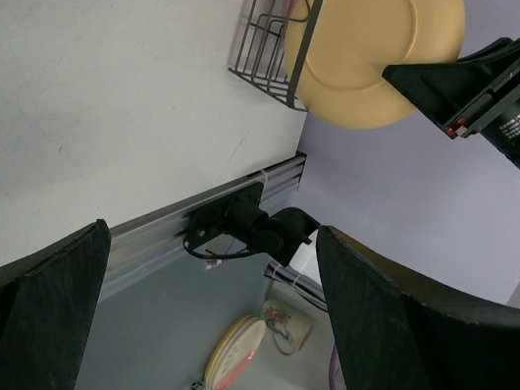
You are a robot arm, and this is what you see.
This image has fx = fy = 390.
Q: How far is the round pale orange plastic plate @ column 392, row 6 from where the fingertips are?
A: Roughly 13.8 inches.
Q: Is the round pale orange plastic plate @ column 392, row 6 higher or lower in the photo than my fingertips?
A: Higher.
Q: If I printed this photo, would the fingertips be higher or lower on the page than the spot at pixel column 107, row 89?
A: Lower.
